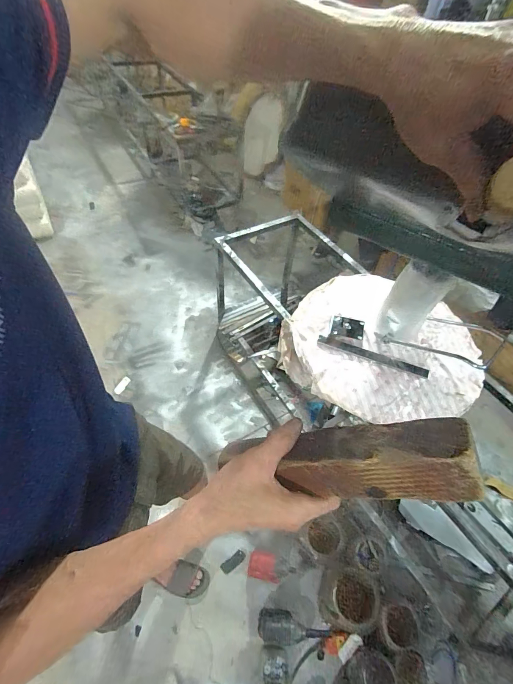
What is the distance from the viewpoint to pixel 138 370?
1.695 metres

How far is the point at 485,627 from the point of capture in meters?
1.071

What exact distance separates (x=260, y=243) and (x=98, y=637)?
2248mm

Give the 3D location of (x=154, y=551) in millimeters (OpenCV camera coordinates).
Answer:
(-90, 186, 281)

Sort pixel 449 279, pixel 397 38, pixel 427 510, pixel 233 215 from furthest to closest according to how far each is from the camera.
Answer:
pixel 233 215, pixel 427 510, pixel 449 279, pixel 397 38

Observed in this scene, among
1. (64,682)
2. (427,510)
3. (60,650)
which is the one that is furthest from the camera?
(427,510)

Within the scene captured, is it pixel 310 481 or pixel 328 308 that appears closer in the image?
pixel 310 481

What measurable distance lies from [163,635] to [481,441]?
5.150 feet

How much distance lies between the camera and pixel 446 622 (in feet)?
3.486

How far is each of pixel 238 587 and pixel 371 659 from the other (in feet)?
1.592

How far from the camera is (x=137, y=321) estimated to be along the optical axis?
6.359 ft

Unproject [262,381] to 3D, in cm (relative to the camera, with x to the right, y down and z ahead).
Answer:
(3.0, 21.1, 169.7)

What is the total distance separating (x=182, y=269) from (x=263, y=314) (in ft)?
2.464

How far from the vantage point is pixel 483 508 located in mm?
1315

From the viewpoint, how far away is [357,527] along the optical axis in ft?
4.065

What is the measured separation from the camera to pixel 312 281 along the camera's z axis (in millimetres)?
2174

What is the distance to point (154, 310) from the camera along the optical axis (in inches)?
78.77

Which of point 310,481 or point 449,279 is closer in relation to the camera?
point 310,481

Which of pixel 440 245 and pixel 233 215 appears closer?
pixel 440 245

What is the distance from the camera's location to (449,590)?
1.192 meters

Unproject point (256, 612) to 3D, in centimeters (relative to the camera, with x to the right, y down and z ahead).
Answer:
(-0.1, 97.2, 112.9)

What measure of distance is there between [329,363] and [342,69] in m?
0.828

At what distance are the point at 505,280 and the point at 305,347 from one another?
1.837ft
